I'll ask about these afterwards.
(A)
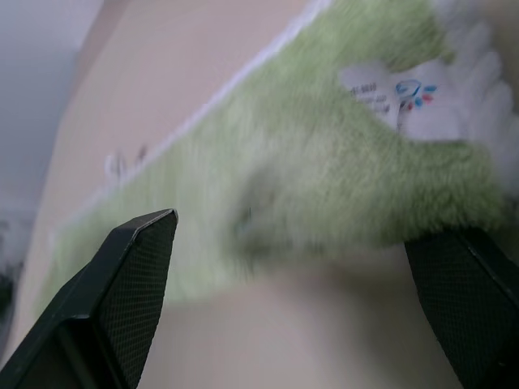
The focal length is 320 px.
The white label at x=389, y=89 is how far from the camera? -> ~3.4 in
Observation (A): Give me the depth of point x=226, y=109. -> ~6.1 in
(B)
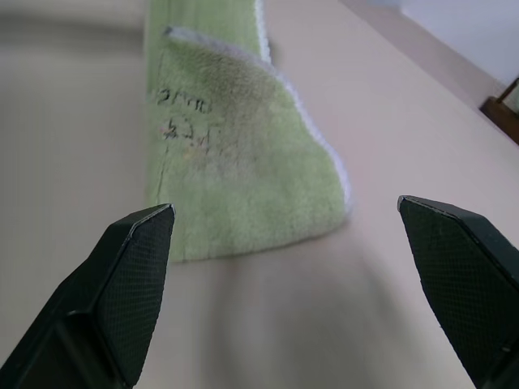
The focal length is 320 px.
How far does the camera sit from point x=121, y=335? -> ~2.6 in
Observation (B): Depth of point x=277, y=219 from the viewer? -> ~6.9 in
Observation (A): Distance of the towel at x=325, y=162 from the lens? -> ~3.6 in
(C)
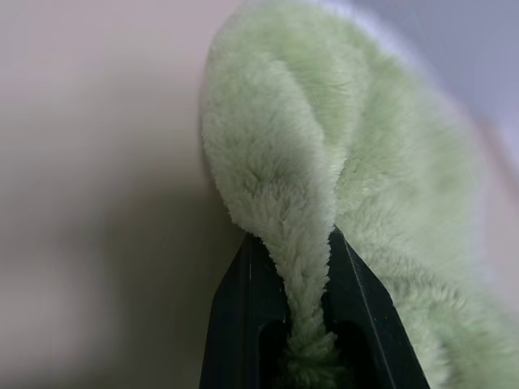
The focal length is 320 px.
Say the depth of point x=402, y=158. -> ~4.0 in
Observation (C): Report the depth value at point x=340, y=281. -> ~2.5 in
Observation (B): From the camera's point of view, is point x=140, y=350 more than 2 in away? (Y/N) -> Y
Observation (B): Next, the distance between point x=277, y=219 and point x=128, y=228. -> ~4.3 in
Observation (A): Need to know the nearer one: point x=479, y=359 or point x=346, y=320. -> point x=479, y=359
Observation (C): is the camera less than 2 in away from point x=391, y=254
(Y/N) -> N
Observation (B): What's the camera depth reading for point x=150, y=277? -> ~3.2 in
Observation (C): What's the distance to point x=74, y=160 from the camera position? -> ~3.4 in
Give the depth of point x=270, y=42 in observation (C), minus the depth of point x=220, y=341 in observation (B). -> -2.0 in
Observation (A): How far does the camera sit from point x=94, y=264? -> ~2.6 in
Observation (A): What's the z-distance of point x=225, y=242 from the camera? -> ~5.3 in
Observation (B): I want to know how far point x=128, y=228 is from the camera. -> ~2.9 in
